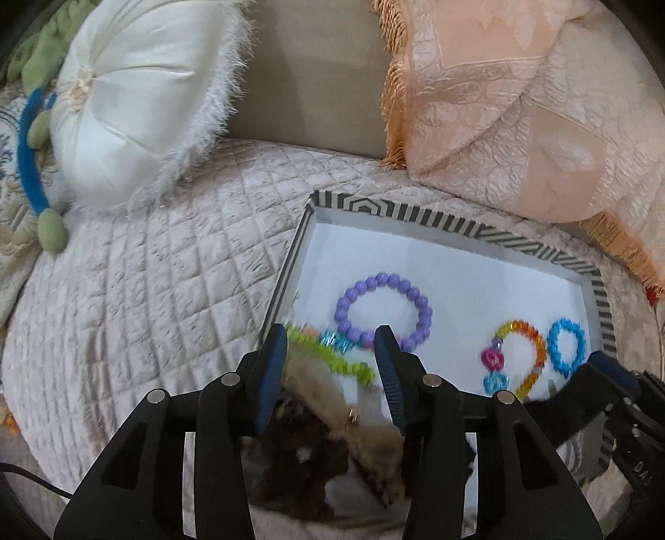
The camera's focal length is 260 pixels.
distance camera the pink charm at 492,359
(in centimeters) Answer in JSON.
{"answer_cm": 16.1}
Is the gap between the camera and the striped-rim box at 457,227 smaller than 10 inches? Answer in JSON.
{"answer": true}
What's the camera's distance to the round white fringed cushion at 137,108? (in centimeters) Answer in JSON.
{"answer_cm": 15.5}
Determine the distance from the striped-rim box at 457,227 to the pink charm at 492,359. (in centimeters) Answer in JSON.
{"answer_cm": 11.2}
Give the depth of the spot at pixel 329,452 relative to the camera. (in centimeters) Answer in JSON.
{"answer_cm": 12.4}
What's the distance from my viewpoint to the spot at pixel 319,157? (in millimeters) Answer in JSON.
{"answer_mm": 310}
